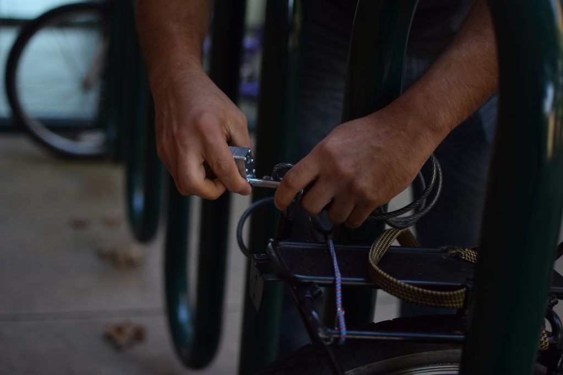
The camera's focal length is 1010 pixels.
The range offset of the wheel rim located at (64, 83) beyond the braided rope strap located at (417, 290) is 321 centimeters.
Relative to the camera, the silver padlock sits at a depth of 115 centimeters.
The distance between the camera and the blue bungee cord comes out to 96 centimeters.
The distance of the silver padlock located at (250, 168) from the blue bungee cord located at (338, 295) is about 24 centimeters.
